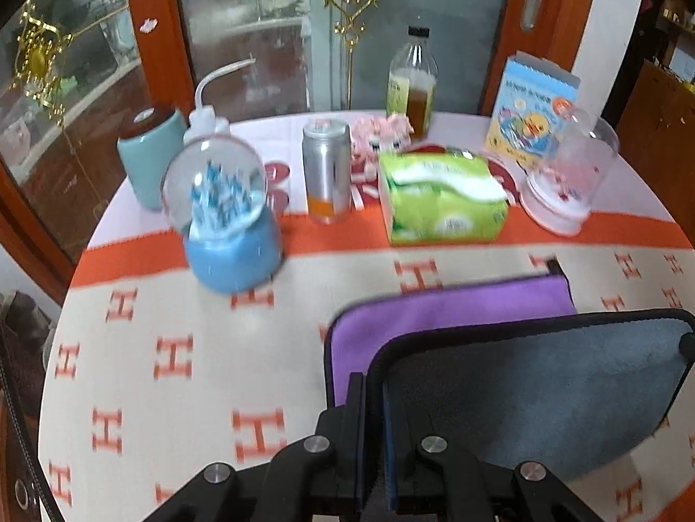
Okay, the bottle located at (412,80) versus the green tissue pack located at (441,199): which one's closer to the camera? The green tissue pack
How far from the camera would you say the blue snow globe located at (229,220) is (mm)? 264 mm
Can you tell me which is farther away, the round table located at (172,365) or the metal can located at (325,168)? The metal can
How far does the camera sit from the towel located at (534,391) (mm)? 158 mm
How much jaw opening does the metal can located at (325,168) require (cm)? 5.2 cm
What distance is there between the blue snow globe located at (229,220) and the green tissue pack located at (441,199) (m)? 0.211 m
